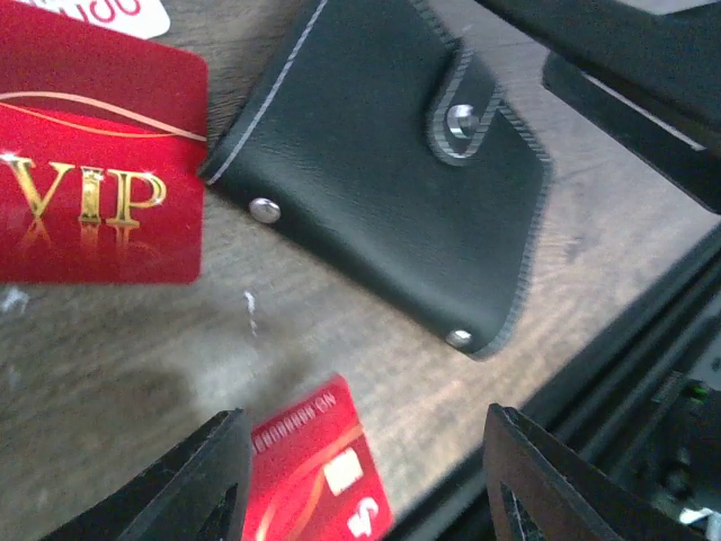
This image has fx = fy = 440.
**Does the red VIP card at (104, 106) come before or after the image centre in a right-to-left scan?**
after

**Splitting the image down the middle, would the left piece hold less or more of the red VIP card at (104, 106) than the right piece?**
more

